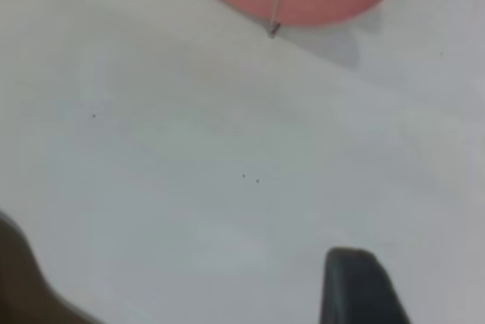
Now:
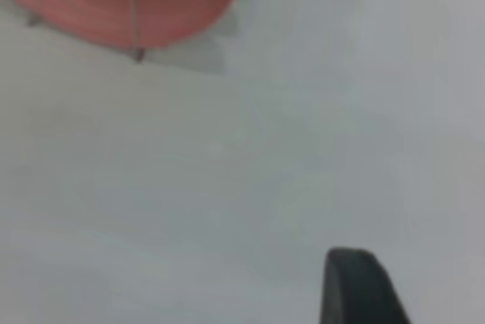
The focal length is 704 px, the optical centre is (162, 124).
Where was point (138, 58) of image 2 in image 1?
[272, 32]
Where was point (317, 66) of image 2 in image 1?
[454, 86]
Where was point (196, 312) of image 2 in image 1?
[270, 294]
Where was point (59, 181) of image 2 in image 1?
[168, 133]
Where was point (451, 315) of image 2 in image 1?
out of view
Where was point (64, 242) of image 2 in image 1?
[159, 191]
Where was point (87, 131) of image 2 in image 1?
[205, 92]
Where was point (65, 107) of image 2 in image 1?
[190, 63]
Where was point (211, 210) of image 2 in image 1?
[309, 201]
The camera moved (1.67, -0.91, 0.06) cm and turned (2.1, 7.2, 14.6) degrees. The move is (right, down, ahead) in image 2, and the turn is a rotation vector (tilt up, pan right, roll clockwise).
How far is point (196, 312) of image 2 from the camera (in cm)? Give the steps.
Match in image 1: (270, 294)
Lens distortion: small
With the camera's turn undone = (270, 294) rotated by (-2.1, -7.2, -14.6) degrees = (224, 297)
Parallax in x = 224 - 196 = 28 px
Pixels from centre = 224 - 162 = 62 px
Depth = (focal length * move right - pixels from centre * move ahead) / parallax = (704 * 1.67 - 62 * 0.06) / 28 = (1175.68 - 3.72) / 28 = 1171.96 / 28 = 41.9 cm
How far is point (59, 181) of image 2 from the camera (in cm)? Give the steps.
Match in image 1: (168, 133)
Lens distortion: small
With the camera's turn undone = (168, 133) rotated by (-2.1, -7.2, -14.6) degrees = (85, 168)
Parallax in x = 85 - 59 = 26 px
Pixels from centre = 85 - 162 = -77 px
Depth = (focal length * move right - pixels from centre * move ahead) / parallax = (704 * 1.67 - (-77) * 0.06) / 26 = (1175.68 - (-4.62)) / 26 = 1180.3 / 26 = 45.4 cm
